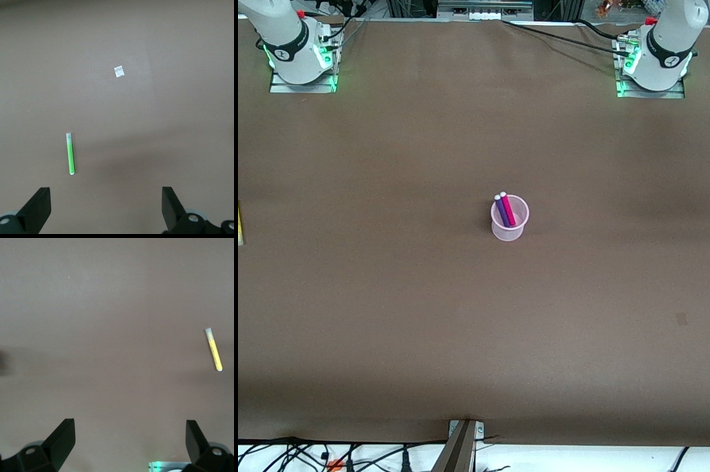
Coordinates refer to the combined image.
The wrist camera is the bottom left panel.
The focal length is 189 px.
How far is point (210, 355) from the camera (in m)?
0.555
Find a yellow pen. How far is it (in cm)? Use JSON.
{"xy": [213, 349], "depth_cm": 54.3}
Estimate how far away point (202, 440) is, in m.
0.117
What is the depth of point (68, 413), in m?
0.638
